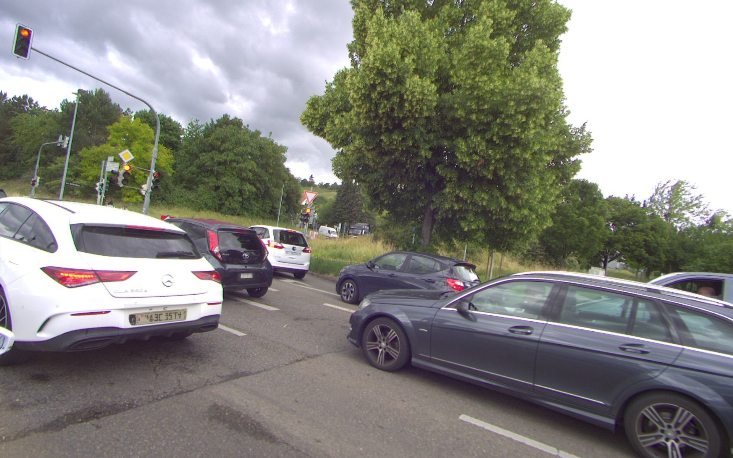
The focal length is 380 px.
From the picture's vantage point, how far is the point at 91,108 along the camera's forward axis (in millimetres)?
51180

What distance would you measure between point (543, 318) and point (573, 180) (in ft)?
38.9

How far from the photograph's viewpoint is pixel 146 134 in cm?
5282

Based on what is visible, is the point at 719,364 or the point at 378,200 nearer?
the point at 719,364

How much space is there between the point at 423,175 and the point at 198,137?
6385 cm

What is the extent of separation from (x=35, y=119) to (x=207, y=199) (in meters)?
24.3

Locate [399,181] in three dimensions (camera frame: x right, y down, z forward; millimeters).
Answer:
(1006, -1755, 11872)

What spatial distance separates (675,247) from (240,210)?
60122 mm

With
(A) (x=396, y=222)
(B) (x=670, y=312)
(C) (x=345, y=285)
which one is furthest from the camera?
(A) (x=396, y=222)

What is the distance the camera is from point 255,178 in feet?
206

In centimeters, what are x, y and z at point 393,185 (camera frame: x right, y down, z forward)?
(95, -193, 1406)

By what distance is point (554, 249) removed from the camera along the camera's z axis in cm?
3655

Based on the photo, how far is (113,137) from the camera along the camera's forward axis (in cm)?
5068

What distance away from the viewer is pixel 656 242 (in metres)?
42.4

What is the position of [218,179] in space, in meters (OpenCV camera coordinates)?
(-24.08, -9.28, 60.44)

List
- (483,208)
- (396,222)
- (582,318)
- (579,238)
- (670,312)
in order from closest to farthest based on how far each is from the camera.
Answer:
1. (670,312)
2. (582,318)
3. (483,208)
4. (396,222)
5. (579,238)

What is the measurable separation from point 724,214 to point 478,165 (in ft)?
190

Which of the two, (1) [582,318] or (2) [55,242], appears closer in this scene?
(2) [55,242]

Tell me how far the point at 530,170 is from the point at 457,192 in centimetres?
250

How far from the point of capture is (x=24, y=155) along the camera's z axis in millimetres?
58104

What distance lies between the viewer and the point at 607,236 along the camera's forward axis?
35609mm

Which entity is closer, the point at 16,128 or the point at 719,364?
the point at 719,364

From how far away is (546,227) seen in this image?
11081mm
